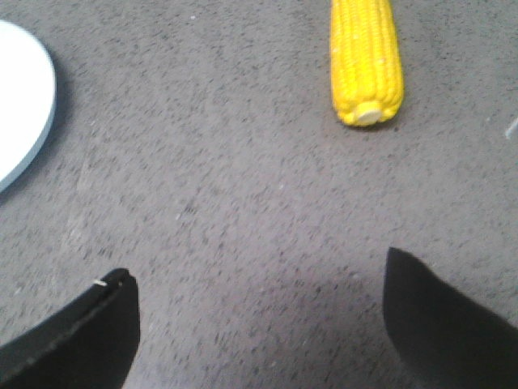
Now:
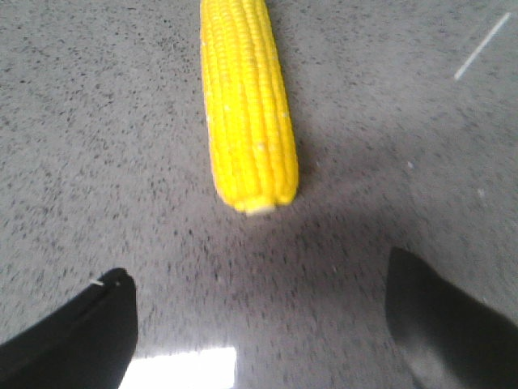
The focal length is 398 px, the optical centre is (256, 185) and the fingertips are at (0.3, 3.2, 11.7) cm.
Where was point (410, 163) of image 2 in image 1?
[488, 117]
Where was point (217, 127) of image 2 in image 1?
[343, 52]
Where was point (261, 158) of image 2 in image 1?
[379, 68]
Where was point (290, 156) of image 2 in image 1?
[400, 75]
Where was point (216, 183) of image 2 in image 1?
[336, 93]
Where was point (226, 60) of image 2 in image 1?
[356, 8]
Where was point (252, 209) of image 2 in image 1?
[364, 112]
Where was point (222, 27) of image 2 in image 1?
out of view
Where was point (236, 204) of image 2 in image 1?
[346, 116]
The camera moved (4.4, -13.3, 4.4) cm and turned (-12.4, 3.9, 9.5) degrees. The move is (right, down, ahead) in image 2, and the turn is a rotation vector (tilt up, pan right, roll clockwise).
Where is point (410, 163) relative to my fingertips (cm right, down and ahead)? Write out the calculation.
In image 1: (488, 117)
Lens distortion: small
With the camera's turn undone = (488, 117) rotated by (12.4, -3.9, -9.5) degrees = (446, -10)
Shift in y = -10 - 163 = -173 px
Pixels from centre = -10 - 185 = -195 px
Depth = (focal length * move down - pixels from centre * move ahead) / shift = (398 * (-13.3) - (-195) * 4.4) / (-173) = (-5293.4 - (-858)) / (-173) = -4435.4 / (-173) = 25.6 cm
Right of the camera = (x - centre x) * depth / focal length = (410 - 256) * 25.6 / 398 = 9.9 cm
Down from the camera = (y - centre y) * depth / focal length = (163 - 185) * 25.6 / 398 = -1.4 cm
Offset = (right, down, depth) - fingertips = (9.9, -1.4, 25.6) - (0.3, 3.2, 11.7) = (9.6, -4.6, 13.9) cm
Would the fingertips close on that exact spot? no
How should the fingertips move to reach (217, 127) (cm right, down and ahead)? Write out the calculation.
In image 1: (343, 52)
Lens distortion: small
With the camera's turn undone = (343, 52) rotated by (12.4, -3.9, -9.5) degrees = (290, -63)
Shift in y = -63 - 127 = -190 px
Pixels from centre = -63 - 185 = -248 px
Depth = (focal length * move down - pixels from centre * move ahead) / shift = (398 * (-13.3) - (-248) * 4.4) / (-190) = (-5293.4 - (-1091.2)) / (-190) = -4202.2 / (-190) = 22.1 cm
Right of the camera = (x - centre x) * depth / focal length = (217 - 256) * 22.1 / 398 = -2.2 cm
Down from the camera = (y - centre y) * depth / focal length = (127 - 185) * 22.1 / 398 = -3.2 cm
Offset = (right, down, depth) - fingertips = (-2.2, -3.2, 22.1) - (0.3, 3.2, 11.7) = (-2.5, -6.4, 10.4) cm
Would the fingertips close on that exact spot? no
